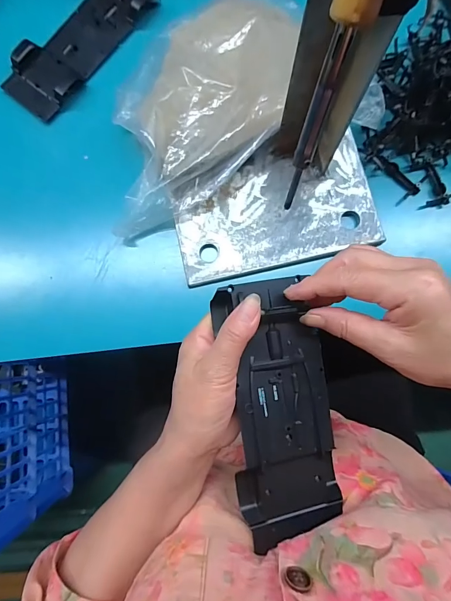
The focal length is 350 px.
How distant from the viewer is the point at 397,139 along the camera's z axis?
35.6 cm

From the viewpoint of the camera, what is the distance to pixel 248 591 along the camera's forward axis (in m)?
0.20

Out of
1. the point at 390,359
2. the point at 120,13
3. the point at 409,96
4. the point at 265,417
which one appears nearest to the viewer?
the point at 390,359

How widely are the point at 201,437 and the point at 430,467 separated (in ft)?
0.99

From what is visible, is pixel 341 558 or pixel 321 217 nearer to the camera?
pixel 341 558

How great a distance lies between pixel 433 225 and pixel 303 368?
0.22 metres

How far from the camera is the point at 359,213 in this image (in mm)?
351

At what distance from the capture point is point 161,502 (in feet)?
0.84

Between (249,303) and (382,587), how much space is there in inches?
6.83

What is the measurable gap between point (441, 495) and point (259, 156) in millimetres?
399

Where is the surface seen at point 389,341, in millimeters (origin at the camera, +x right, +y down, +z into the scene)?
(98, 25, 215)

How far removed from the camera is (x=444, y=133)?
35.4 centimetres

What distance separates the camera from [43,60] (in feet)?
1.25

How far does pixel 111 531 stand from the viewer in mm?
256

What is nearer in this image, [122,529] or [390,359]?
[390,359]

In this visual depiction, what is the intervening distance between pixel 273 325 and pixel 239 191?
16.6 centimetres

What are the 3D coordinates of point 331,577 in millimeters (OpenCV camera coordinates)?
(60, 158, 203)

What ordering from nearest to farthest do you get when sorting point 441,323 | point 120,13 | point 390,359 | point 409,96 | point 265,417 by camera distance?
1. point 441,323
2. point 390,359
3. point 265,417
4. point 409,96
5. point 120,13

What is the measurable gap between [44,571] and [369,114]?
18.99 inches

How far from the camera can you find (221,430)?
242 mm

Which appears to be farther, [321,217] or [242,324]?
[321,217]

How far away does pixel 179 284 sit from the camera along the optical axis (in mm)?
349

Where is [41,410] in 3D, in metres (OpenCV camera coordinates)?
(-0.379, 0.227, 0.704)
